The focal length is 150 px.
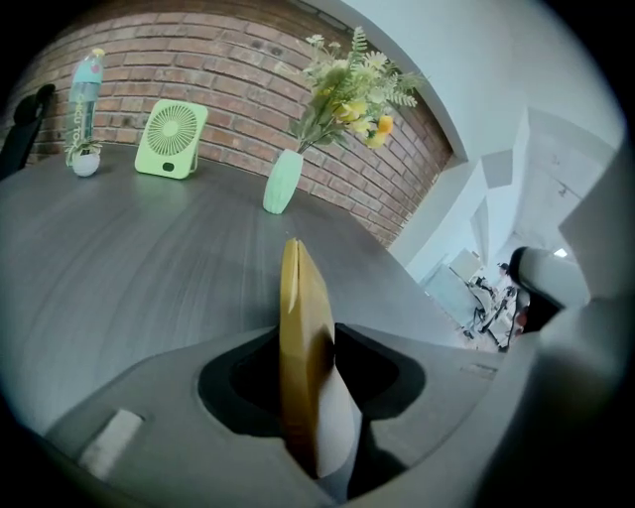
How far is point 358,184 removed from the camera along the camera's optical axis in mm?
654

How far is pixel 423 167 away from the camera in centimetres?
67.8

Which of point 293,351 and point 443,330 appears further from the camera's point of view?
point 443,330

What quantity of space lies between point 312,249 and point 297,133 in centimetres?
20.7

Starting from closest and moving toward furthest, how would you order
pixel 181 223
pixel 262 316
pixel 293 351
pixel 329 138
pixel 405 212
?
pixel 293 351, pixel 262 316, pixel 181 223, pixel 329 138, pixel 405 212

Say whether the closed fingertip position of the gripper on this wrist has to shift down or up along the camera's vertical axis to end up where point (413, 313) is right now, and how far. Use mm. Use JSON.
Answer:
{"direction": "down", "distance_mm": 63}

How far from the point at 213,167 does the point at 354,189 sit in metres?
0.578

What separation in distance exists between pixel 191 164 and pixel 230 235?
0.828 ft

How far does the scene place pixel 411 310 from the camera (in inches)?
9.79

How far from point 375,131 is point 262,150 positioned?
0.402m

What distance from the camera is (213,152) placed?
0.402 meters

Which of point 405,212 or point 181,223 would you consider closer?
point 181,223

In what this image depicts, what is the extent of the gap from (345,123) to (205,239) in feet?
0.876

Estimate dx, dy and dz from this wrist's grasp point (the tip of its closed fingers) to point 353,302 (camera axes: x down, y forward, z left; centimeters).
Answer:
(1.5, 8.7, -4.5)

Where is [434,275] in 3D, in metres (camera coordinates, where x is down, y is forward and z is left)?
(0.246, 1.342, -1.264)

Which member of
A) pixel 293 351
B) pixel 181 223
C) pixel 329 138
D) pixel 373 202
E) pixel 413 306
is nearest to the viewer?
pixel 293 351

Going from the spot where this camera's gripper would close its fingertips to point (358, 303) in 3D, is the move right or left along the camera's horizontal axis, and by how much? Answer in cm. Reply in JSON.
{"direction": "right", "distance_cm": 5.3}

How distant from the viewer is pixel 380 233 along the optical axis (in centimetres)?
90.6

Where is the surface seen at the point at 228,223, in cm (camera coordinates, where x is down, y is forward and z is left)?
(-4.3, 20.4, 13.0)

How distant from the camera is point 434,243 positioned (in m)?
0.831

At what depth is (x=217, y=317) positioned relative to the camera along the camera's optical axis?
0.341 ft

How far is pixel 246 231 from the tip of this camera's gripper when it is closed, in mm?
171

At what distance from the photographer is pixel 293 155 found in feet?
0.788

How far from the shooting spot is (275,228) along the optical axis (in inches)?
10.07

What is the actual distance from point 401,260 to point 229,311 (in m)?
1.040

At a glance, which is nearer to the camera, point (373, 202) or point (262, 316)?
point (262, 316)

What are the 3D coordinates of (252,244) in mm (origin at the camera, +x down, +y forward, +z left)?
(-11, 194, 85)
